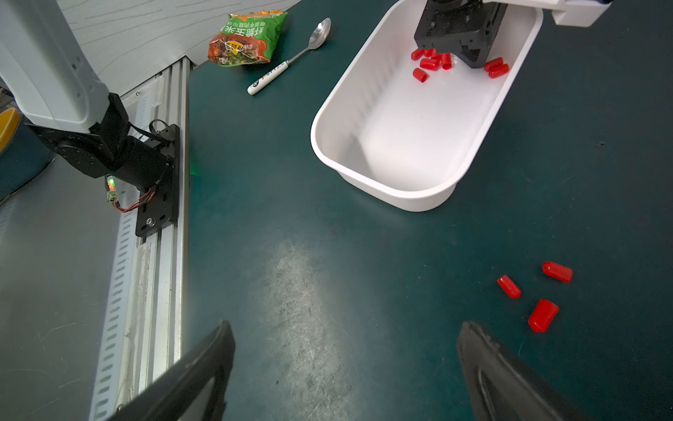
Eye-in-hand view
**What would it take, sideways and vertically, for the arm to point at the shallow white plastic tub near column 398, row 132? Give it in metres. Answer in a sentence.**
You'd go 0.072 m right and 0.030 m up.

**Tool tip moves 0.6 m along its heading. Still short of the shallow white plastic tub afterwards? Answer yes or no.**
no

